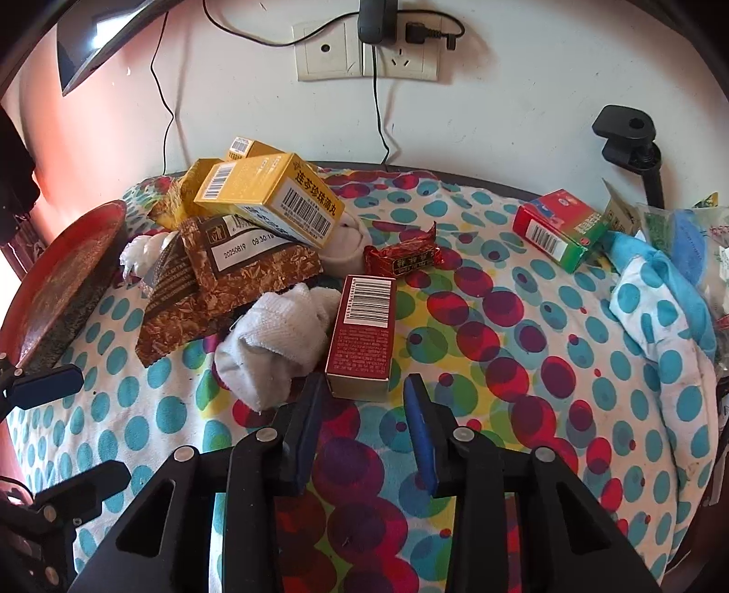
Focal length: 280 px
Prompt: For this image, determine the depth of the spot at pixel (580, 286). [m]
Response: It's about 0.195 m away.

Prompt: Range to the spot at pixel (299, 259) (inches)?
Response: Close to 6.4 in.

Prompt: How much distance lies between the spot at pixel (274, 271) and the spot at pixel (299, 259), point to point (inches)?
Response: They're about 0.7 in apart.

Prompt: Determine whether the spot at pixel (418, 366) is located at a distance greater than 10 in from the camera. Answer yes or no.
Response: No.

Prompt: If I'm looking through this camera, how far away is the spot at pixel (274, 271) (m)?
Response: 0.157 m from the camera.

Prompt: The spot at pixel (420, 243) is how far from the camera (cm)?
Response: Its depth is about 19.9 cm.

